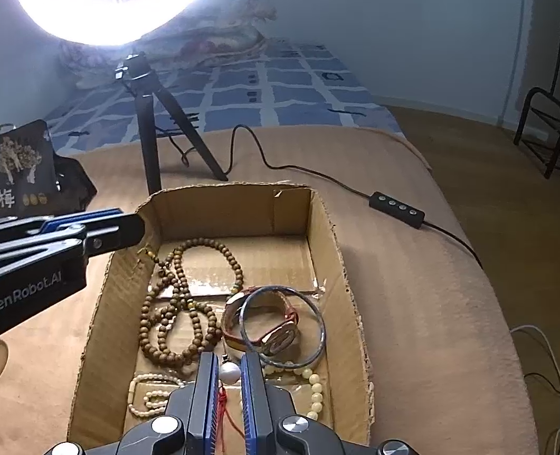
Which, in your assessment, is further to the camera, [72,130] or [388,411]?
[72,130]

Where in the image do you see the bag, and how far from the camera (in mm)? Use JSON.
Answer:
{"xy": [15, 170], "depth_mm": 326}

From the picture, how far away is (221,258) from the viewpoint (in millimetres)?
307

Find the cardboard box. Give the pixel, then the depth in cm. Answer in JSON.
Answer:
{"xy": [337, 265], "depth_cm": 24.0}

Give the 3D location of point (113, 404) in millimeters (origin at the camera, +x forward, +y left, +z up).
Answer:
(179, 114, -121)

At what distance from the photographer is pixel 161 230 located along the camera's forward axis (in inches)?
12.52

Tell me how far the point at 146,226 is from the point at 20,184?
0.235 metres

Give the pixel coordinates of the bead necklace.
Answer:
[178,318]

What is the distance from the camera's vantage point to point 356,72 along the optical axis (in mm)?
1476

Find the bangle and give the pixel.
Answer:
[284, 329]

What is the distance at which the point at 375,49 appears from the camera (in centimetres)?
139.0

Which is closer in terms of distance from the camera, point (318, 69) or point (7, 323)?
point (7, 323)

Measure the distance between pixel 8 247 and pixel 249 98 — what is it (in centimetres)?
70.0

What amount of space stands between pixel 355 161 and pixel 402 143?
126 millimetres

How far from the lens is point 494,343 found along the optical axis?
249 millimetres

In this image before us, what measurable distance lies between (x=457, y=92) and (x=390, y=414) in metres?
1.830

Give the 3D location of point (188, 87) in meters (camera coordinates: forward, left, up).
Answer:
(0.813, 0.234, 0.392)

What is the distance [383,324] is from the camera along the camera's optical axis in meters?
0.264

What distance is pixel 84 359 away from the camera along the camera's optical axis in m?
0.166

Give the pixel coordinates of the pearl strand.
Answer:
(153, 397)

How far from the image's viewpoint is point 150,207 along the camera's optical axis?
293 mm

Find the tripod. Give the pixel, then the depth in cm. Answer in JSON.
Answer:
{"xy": [152, 139], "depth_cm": 33.6}
